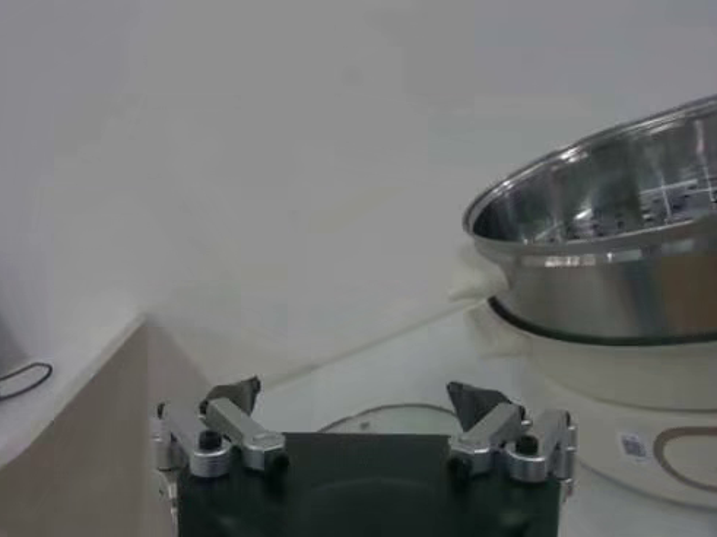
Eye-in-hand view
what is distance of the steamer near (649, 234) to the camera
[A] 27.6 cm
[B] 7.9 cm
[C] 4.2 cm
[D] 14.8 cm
A
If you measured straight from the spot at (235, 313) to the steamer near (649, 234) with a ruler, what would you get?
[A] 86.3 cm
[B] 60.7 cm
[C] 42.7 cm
B
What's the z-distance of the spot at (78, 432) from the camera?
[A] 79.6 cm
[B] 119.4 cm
A
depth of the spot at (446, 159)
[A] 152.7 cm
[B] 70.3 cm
B
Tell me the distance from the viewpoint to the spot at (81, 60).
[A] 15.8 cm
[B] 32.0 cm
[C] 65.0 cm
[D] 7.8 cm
C
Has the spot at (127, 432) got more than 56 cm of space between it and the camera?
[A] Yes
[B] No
A
